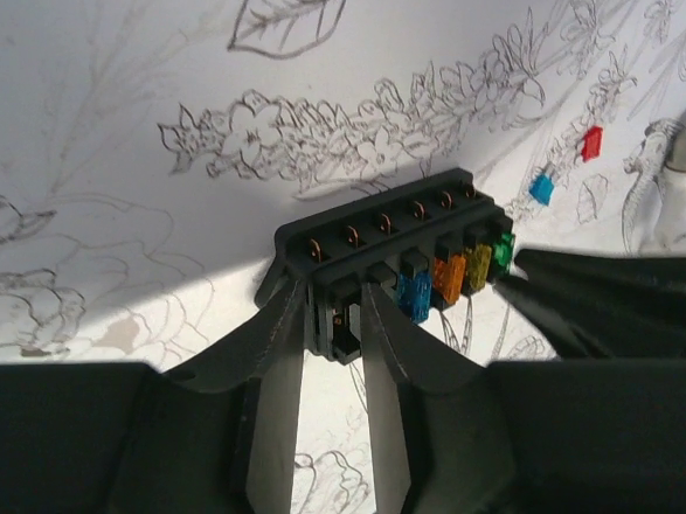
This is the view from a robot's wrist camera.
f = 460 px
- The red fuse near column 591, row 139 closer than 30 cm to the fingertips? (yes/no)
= Yes
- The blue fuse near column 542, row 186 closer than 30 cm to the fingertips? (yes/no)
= Yes
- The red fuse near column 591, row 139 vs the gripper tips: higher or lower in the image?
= Higher
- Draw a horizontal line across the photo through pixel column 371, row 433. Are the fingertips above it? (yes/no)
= Yes
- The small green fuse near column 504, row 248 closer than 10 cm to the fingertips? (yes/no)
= Yes
